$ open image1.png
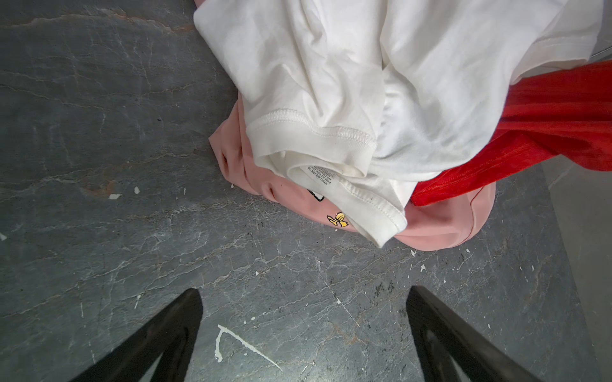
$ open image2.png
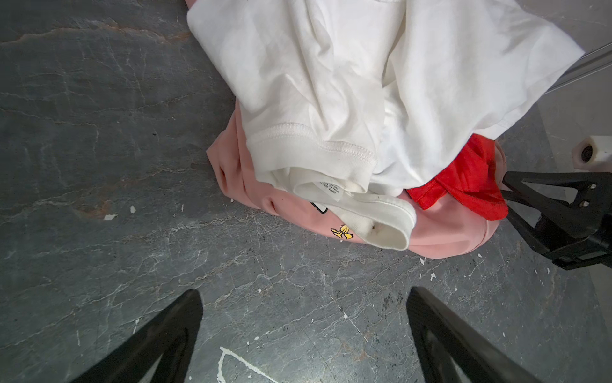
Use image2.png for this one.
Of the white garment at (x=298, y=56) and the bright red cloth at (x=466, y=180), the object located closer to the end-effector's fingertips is the white garment.
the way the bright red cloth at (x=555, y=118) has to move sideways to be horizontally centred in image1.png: left.
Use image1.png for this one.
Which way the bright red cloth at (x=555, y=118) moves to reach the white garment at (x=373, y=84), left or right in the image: left.
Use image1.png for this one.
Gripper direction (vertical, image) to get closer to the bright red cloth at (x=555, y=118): up.
